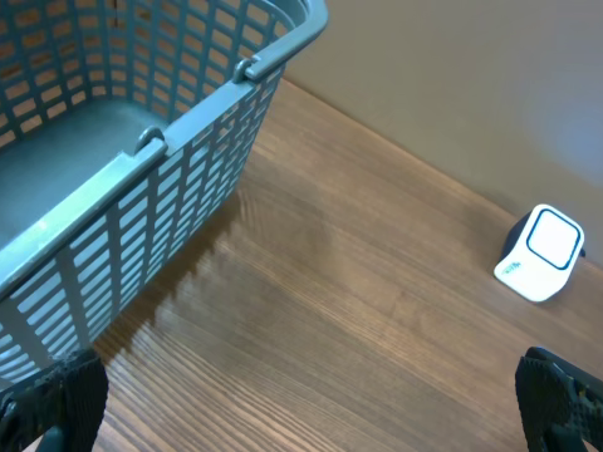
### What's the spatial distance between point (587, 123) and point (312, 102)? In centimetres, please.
That's roughly 44.0 centimetres.

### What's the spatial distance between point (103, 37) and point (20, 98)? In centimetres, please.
That's roughly 11.8 centimetres.

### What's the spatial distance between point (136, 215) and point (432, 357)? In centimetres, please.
That's roughly 40.5 centimetres.

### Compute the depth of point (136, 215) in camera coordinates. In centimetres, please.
It's about 27.5 centimetres away.

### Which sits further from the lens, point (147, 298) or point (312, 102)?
Probably point (312, 102).

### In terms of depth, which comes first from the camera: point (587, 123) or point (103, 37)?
Point (103, 37) is nearer.

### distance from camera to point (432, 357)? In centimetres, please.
Depth: 51.3 centimetres.

